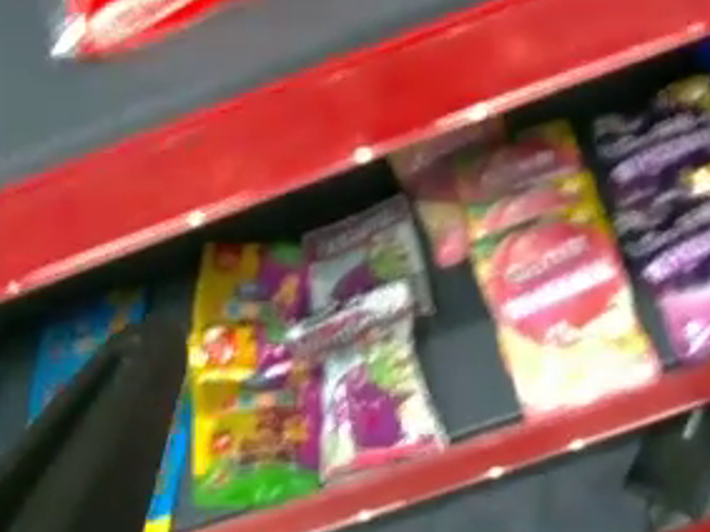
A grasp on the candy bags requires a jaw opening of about 115 millimetres.
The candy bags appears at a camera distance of 672 millimetres.
